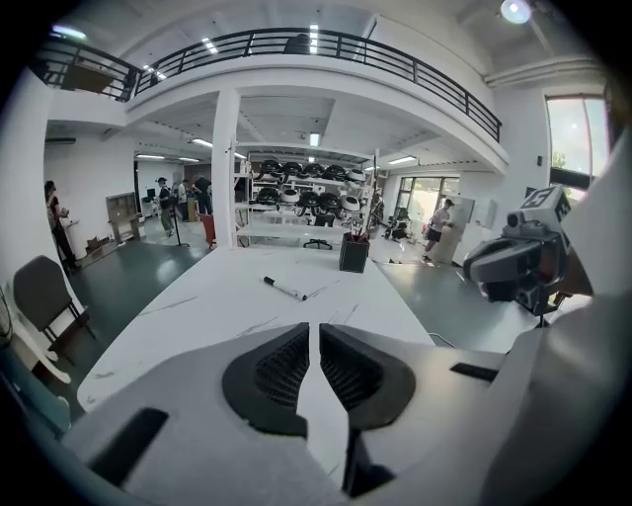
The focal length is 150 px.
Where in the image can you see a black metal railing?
[326, 41]

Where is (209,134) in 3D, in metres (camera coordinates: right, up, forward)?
(-3.005, 3.295, 3.068)

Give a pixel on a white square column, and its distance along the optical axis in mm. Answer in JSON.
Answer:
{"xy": [224, 167], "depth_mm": 1638}

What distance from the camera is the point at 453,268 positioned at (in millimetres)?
2692

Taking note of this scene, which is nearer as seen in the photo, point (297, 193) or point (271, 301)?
point (271, 301)

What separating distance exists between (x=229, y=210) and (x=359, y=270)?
2114mm

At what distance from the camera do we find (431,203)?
3997 millimetres

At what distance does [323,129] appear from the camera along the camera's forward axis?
3.111m

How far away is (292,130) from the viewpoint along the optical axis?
3311 millimetres

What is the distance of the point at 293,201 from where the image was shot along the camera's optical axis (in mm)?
2046

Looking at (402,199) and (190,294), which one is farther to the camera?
(402,199)

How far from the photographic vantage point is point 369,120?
2334mm

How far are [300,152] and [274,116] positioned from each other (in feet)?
5.253

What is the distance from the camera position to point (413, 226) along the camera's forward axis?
4324 mm

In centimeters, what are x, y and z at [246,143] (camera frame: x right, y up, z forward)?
(-92.8, 143.4, 164.5)

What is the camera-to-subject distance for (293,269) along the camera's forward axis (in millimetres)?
520

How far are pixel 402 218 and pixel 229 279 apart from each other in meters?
5.241

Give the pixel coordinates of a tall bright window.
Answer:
[567,134]

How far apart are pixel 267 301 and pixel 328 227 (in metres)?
2.711

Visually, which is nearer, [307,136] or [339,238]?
[339,238]
